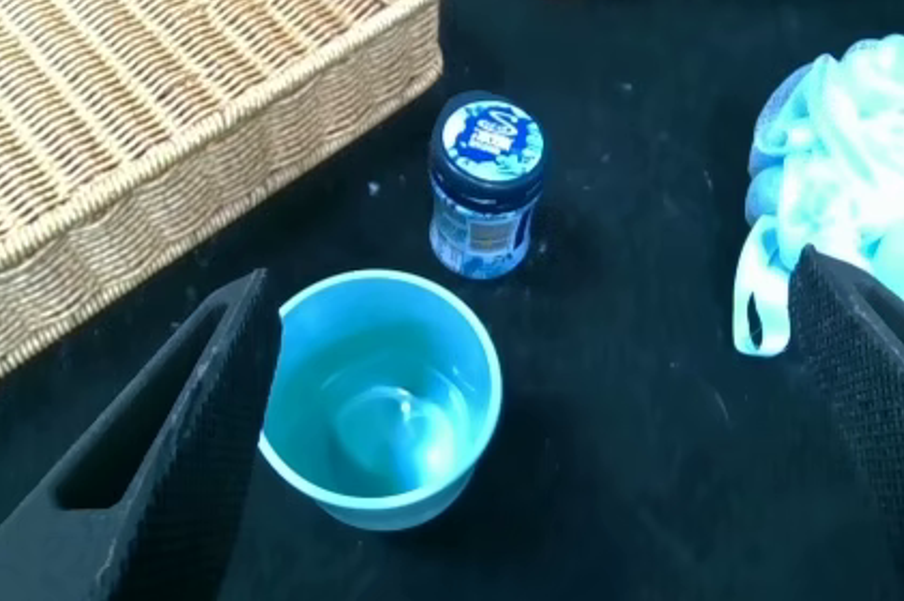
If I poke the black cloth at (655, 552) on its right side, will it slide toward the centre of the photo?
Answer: Yes
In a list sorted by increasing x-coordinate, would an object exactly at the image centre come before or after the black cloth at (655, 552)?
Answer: Before
